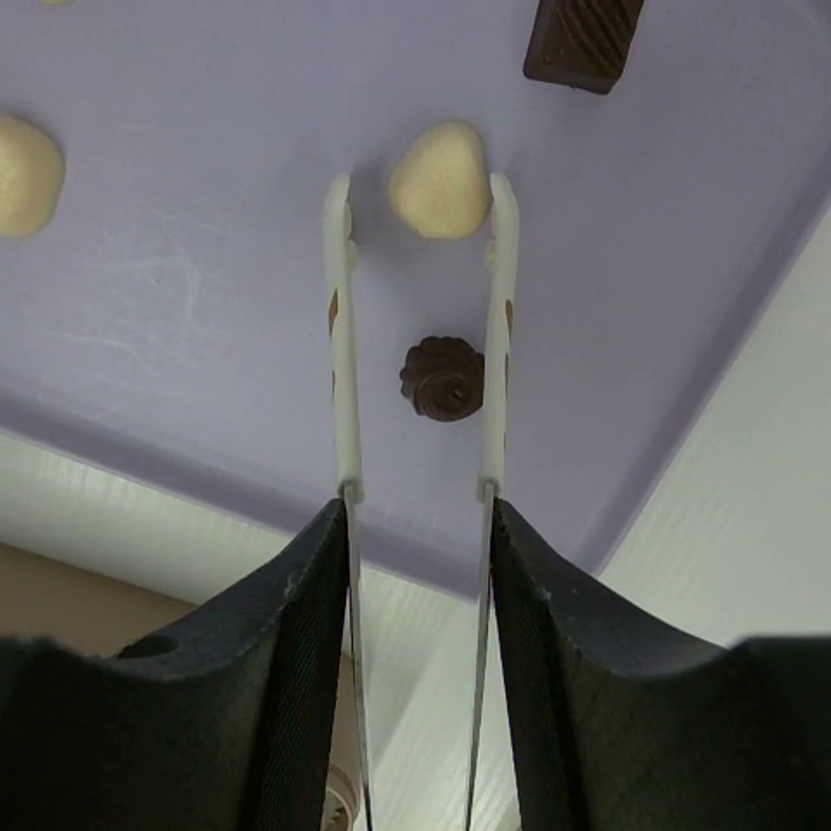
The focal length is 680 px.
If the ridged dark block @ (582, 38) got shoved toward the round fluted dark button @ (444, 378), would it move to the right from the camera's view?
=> no
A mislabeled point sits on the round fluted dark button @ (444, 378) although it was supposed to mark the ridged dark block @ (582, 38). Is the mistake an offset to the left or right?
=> left
